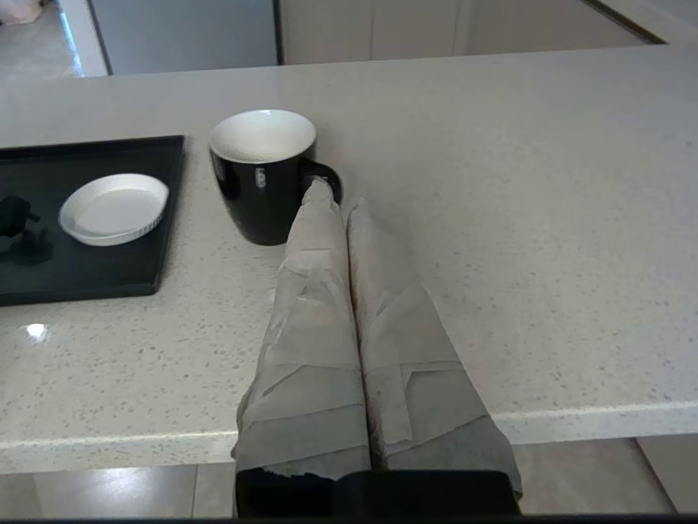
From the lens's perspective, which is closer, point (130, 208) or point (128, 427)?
point (128, 427)

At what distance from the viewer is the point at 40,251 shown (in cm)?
39.7

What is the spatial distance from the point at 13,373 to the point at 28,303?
6.2 cm

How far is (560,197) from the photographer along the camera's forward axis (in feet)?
1.547

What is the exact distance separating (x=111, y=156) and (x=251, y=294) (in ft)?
0.828

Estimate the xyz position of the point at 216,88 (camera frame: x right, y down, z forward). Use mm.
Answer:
(-164, -214, 620)

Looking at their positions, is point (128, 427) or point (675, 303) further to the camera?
point (675, 303)

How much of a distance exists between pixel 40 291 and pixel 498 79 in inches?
21.74

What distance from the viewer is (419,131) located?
54.9 centimetres

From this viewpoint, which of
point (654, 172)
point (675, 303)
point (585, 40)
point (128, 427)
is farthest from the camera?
point (585, 40)

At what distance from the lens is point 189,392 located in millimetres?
315

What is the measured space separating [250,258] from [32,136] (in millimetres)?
329

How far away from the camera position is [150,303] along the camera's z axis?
0.365 metres

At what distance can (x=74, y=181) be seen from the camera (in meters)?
0.471

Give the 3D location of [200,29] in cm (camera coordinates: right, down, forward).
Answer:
(-45.9, -71.4, 153.4)

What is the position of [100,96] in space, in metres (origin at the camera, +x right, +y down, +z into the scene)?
(-0.305, -0.203, 0.602)

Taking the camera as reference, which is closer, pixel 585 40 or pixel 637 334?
pixel 637 334

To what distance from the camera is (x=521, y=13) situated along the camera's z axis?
1.360 meters

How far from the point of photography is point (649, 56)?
2.294 feet

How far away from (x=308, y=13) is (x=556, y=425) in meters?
1.597

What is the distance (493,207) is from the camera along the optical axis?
459 mm

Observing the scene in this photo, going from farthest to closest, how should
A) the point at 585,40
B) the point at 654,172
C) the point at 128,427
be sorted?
the point at 585,40, the point at 654,172, the point at 128,427

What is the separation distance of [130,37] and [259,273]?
4.755ft
